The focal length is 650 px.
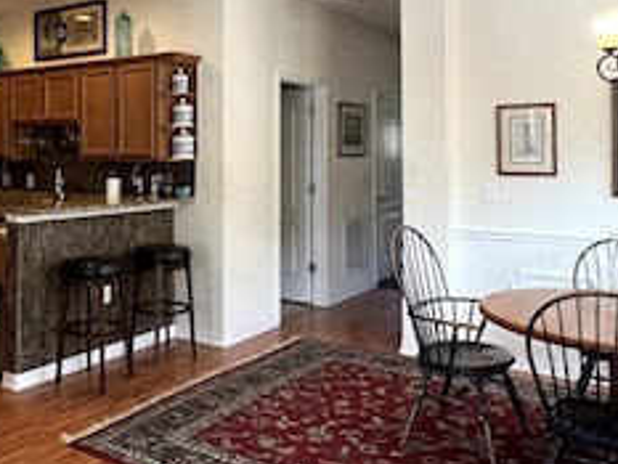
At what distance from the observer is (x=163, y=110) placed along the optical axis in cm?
461

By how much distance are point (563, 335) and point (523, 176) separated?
2.10 metres

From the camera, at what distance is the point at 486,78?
4697mm

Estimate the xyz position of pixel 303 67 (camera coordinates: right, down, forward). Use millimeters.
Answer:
(-108, -1449, 5752)

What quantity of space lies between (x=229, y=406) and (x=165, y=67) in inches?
96.9

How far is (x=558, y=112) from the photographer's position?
4515 mm

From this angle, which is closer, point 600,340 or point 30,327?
point 600,340

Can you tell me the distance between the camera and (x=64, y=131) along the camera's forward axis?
17.5ft

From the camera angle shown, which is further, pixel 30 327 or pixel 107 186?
pixel 107 186

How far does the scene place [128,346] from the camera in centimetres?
417

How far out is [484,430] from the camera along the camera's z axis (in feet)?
10.6

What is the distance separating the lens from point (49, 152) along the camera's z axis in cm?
538

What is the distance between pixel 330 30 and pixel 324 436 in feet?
13.3

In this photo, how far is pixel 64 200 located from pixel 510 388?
3910 millimetres

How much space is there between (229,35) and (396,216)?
351cm

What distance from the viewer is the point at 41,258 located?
3861mm

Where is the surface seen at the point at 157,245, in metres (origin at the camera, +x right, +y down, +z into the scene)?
(-1.16, 0.09, 4.70)

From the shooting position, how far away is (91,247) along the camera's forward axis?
4235 millimetres

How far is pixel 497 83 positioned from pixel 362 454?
2.73 metres

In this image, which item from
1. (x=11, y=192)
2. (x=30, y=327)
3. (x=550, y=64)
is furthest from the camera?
(x=11, y=192)

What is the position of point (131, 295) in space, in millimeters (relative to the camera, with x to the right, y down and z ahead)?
(-1288, 446, 4453)

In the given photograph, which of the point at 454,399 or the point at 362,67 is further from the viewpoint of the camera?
the point at 362,67

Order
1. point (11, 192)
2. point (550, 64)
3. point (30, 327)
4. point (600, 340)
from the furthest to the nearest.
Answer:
1. point (11, 192)
2. point (550, 64)
3. point (30, 327)
4. point (600, 340)
